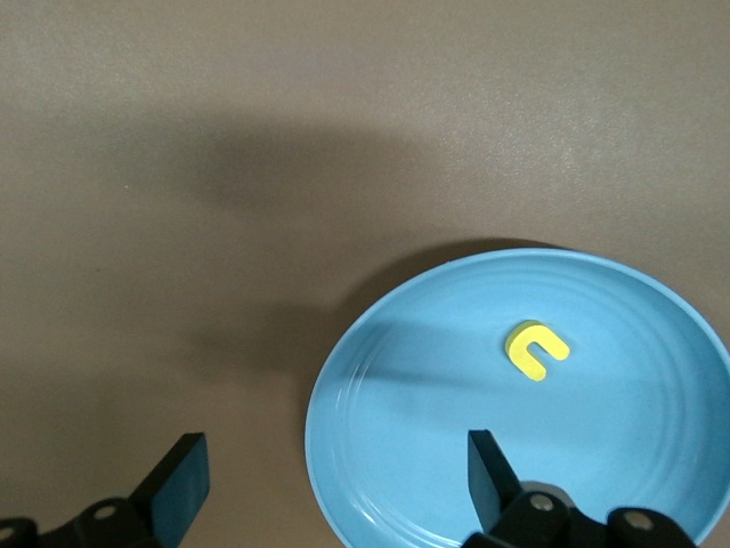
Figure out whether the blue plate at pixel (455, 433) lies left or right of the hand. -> right
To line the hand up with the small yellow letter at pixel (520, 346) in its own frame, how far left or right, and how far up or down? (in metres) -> 0.082 m to the right, then 0.023 m up
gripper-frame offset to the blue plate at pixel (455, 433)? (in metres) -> 0.056 m to the right, then 0.028 m down, then 0.058 m forward
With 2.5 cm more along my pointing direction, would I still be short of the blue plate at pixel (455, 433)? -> yes
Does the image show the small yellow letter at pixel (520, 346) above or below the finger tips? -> above
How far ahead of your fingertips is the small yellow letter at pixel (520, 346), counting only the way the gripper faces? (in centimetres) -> 4.1 cm
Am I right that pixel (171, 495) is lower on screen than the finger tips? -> yes
